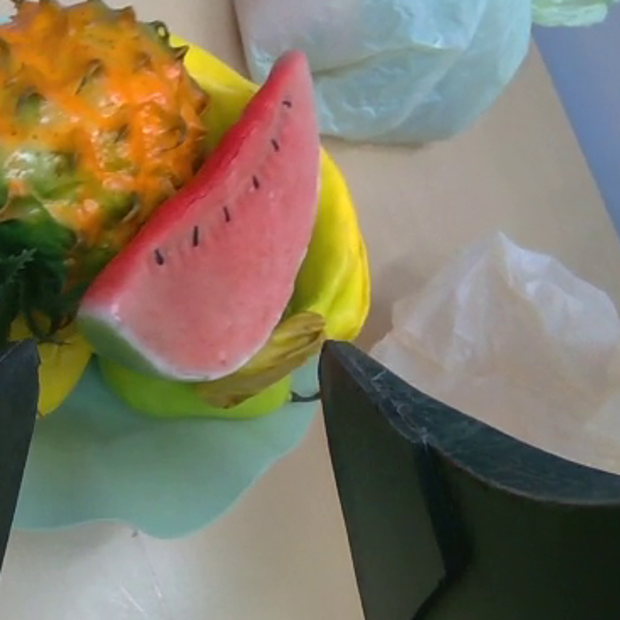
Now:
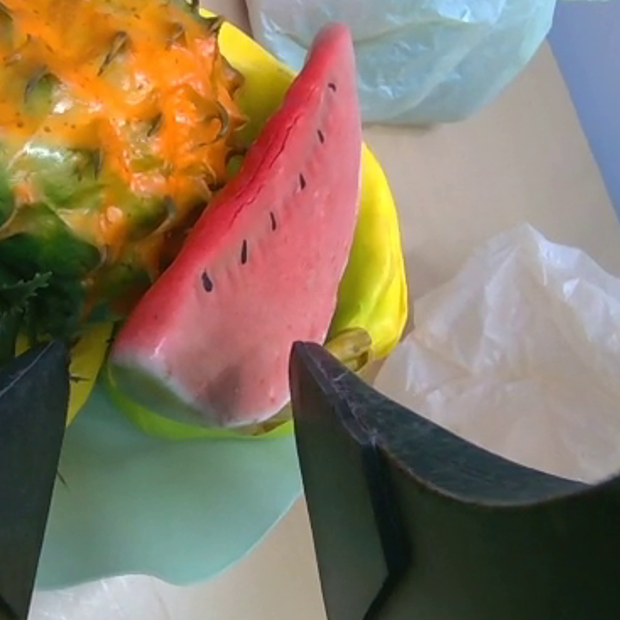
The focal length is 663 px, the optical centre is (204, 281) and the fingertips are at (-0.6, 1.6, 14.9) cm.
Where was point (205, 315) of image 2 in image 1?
[156, 283]
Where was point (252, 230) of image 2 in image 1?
[204, 219]
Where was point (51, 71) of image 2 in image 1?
[38, 91]
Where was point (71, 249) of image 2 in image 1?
[53, 232]
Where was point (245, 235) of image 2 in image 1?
[197, 223]
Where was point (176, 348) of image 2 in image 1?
[128, 307]
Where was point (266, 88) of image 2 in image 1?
[236, 106]
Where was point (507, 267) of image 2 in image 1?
[477, 271]
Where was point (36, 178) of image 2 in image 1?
[25, 175]
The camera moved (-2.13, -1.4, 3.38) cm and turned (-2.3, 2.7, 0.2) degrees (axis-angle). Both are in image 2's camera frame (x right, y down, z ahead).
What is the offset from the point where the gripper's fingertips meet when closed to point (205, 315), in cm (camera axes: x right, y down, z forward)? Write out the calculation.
Same point in image 1: (156, 283)
Lens distortion: small
With the camera's turn undone = (156, 283) rotated by (2.3, -2.7, -0.2) degrees = (124, 257)
Disparity in x = 124 - 205 = -81 px
Pixels from centre = 124 - 204 = -80 px
Depth = (focal length * move right - pixels from centre * move ahead) / disparity = (663 * (-2.13) - (-80) * 3.38) / (-81) = (-1412.19 - (-270.4)) / (-81) = -1141.79 / (-81) = 14.1 cm
Right of the camera = (x - centre x) * depth / focal length = (205 - 204) * 14.1 / 663 = 0.0 cm
Down from the camera = (y - centre y) * depth / focal length = (315 - 281) * 14.1 / 663 = 0.7 cm
Offset = (right, down, depth) - fingertips = (0.0, 0.7, 14.1) - (-0.6, 1.6, 14.9) = (0.6, -0.9, -0.8) cm
Between the fingers? maybe
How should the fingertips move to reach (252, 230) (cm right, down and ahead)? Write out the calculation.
Same point in image 1: (204, 219)
Lens distortion: small
With the camera's turn undone = (204, 219) rotated by (2.3, -2.7, -0.2) degrees = (172, 192)
Disparity in x = 172 - 252 = -80 px
Pixels from centre = 172 - 204 = -32 px
Depth = (focal length * move right - pixels from centre * move ahead) / disparity = (663 * (-2.13) - (-32) * 3.38) / (-80) = (-1412.19 - (-108.16)) / (-80) = -1304.03 / (-80) = 16.3 cm
Right of the camera = (x - centre x) * depth / focal length = (252 - 204) * 16.3 / 663 = 1.2 cm
Down from the camera = (y - centre y) * depth / focal length = (230 - 281) * 16.3 / 663 = -1.3 cm
Offset = (right, down, depth) - fingertips = (1.2, -1.3, 16.3) - (-0.6, 1.6, 14.9) = (1.8, -2.9, 1.4) cm
Between the fingers? no
